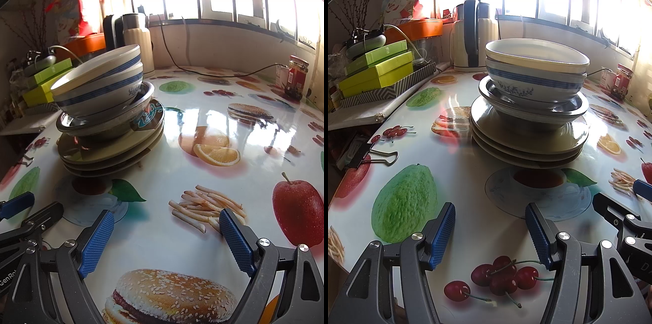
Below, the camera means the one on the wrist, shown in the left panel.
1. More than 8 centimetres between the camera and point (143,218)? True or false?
True
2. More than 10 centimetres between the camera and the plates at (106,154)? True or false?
True
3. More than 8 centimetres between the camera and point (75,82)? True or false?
True
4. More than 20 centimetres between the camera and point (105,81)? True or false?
False
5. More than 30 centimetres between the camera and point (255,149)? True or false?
False
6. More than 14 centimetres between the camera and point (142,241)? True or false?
False
